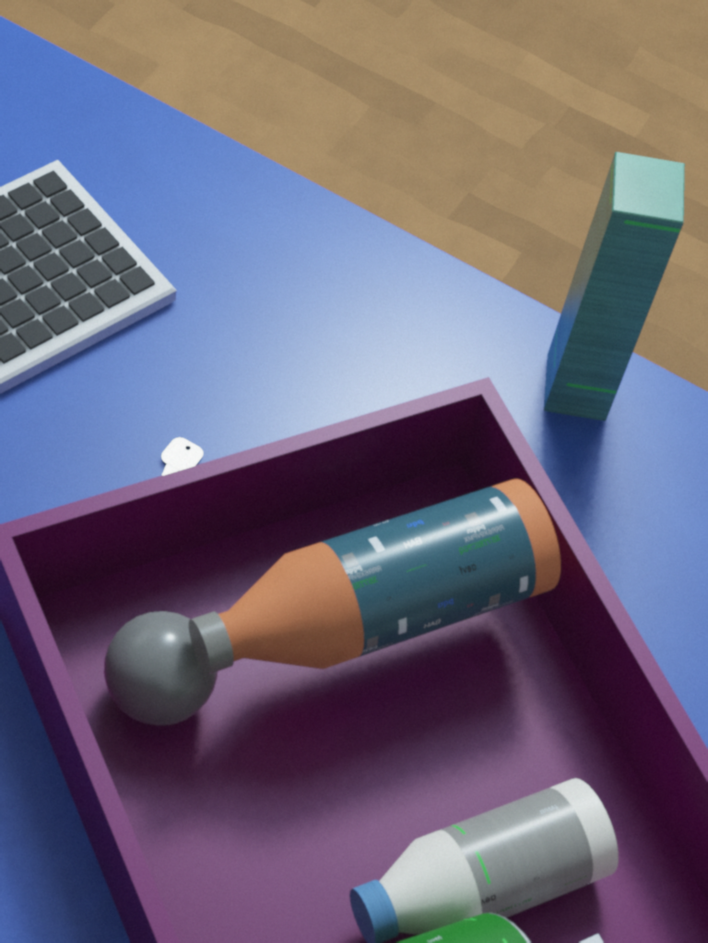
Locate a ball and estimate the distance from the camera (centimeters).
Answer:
(157, 669), 101.0 centimeters

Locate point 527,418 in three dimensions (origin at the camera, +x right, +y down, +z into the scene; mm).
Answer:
(108, -33, 1205)

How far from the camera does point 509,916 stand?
101.7cm

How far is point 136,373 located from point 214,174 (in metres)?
0.17

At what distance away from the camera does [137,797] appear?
103.0 cm

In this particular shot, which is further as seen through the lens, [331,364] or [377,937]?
[331,364]

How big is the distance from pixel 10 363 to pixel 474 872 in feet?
1.38

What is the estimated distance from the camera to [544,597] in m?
1.12

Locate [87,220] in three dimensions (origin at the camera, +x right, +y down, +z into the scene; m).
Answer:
(-0.168, -0.159, 1.229)

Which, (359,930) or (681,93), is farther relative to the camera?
(681,93)

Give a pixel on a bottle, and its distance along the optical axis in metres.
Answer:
[492,864], 0.976 metres

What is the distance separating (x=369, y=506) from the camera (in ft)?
3.77

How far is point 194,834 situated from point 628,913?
23.2 cm

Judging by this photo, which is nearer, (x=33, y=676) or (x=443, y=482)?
(x=33, y=676)

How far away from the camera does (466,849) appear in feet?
3.21

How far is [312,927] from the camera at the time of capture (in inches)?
39.40

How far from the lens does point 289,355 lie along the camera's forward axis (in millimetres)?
1210

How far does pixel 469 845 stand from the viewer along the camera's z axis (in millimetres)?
980

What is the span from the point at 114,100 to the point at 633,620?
0.50m
